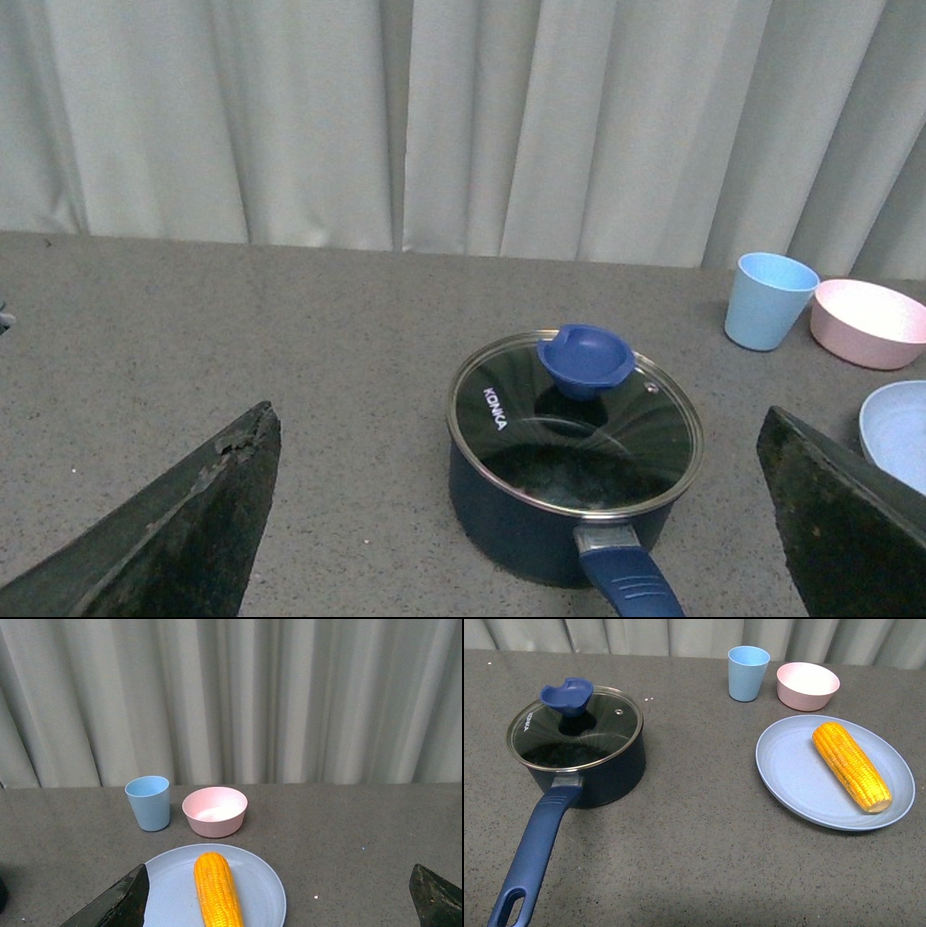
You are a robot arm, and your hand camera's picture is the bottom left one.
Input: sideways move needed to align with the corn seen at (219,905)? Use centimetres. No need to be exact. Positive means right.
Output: -4
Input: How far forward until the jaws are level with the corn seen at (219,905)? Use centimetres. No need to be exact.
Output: 19
